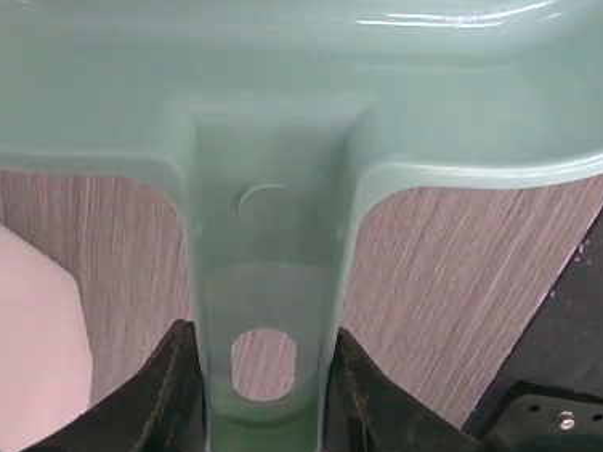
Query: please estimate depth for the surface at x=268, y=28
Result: 100 mm
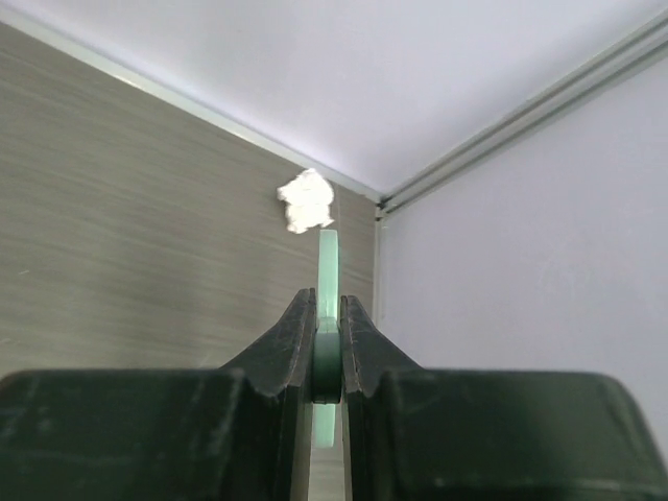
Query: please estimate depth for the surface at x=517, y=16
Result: 439 mm
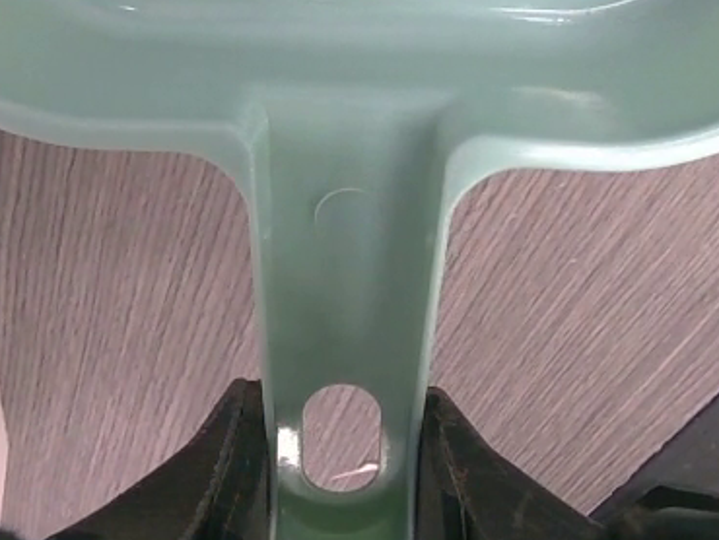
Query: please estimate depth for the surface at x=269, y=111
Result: 99 mm
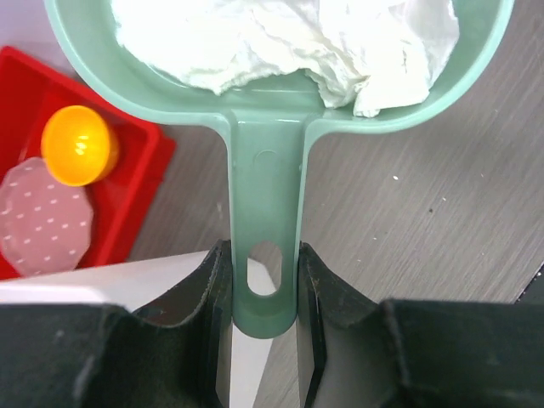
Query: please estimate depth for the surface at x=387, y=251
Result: 421 mm
